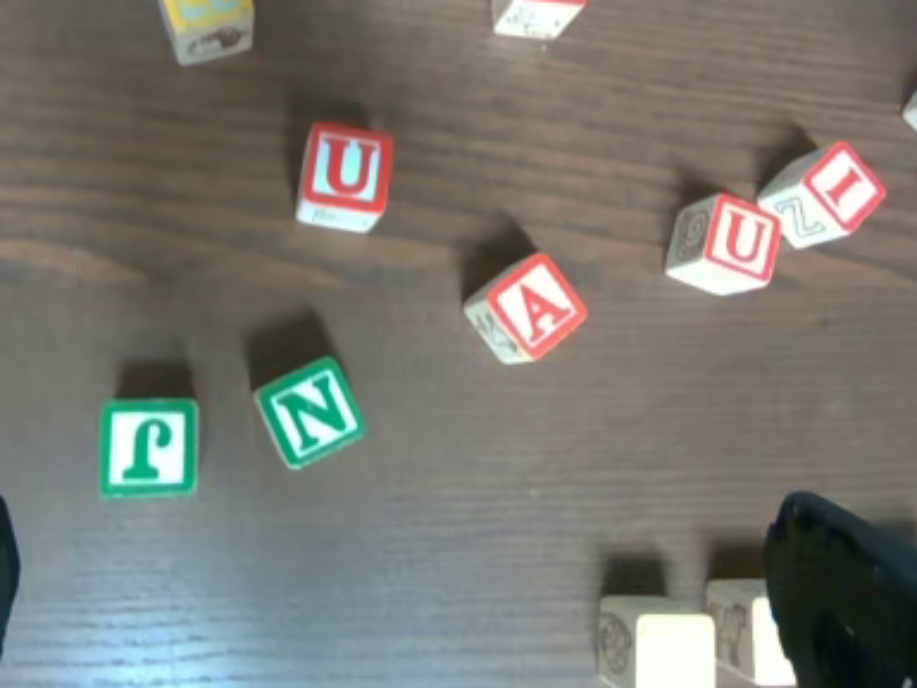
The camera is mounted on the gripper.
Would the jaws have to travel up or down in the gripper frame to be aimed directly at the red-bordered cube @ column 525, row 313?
down
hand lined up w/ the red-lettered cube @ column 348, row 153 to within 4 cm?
yes
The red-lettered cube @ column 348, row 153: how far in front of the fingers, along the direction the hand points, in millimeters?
approx. 200 mm
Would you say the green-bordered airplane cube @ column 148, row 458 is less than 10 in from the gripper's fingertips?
yes
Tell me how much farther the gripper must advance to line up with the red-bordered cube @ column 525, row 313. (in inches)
approx. 7.0 in
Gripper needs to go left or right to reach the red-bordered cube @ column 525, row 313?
right
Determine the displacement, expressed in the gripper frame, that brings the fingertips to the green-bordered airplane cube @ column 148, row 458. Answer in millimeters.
76 mm to the left, then 95 mm down, then 127 mm forward
